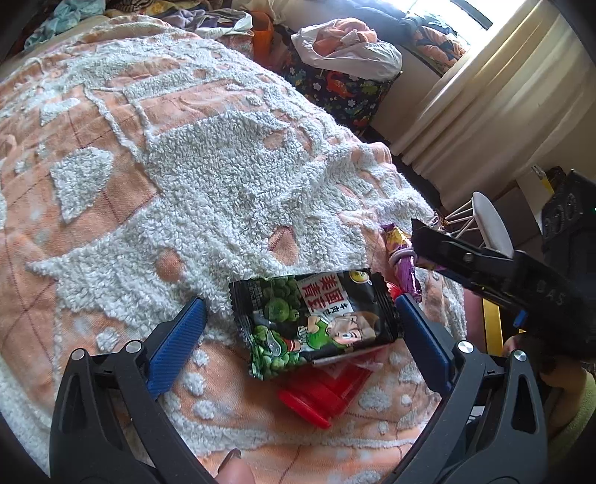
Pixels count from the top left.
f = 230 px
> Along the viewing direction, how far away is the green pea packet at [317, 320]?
around 9.8 centimeters
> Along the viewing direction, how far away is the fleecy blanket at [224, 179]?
around 14.1 centimeters
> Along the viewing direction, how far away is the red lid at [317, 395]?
around 8.5 centimeters
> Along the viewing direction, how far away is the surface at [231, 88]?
around 17.9 centimeters
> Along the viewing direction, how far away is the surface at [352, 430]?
around 10.0 centimeters
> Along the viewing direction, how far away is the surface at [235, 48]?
around 81.9 centimeters
